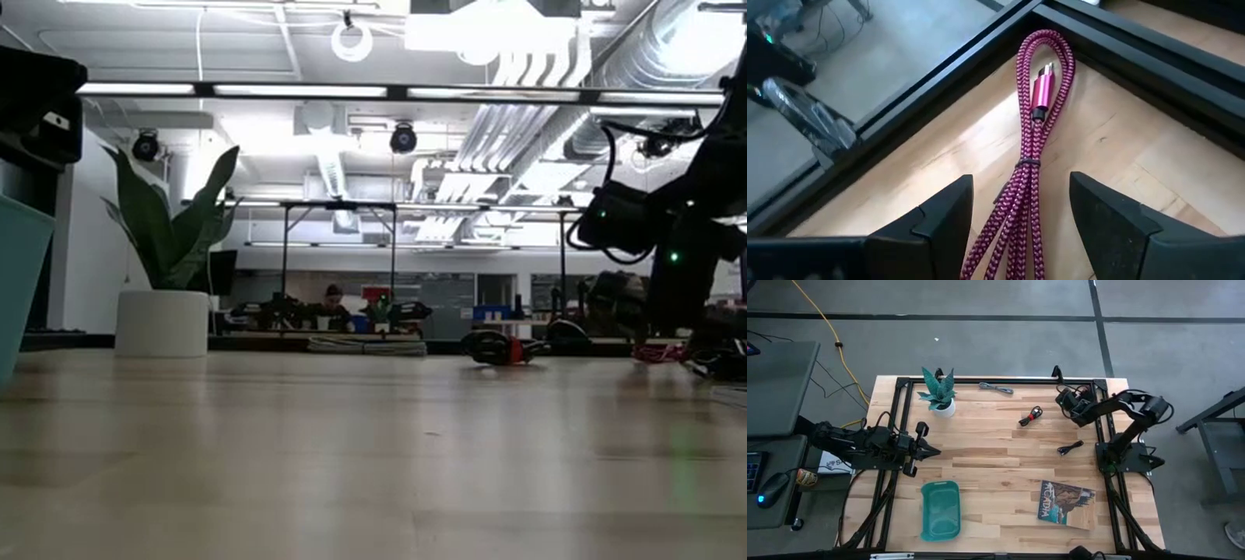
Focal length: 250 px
Relative to the gripper, the black frame rail seen at x=980, y=57 is on the left.
The black frame rail seen at x=980, y=57 lies ahead of the gripper tips, along the gripper axis, by 75mm.
In the camera picture, the jaws need to travel toward the black frame rail seen at x=980, y=57 by going up.
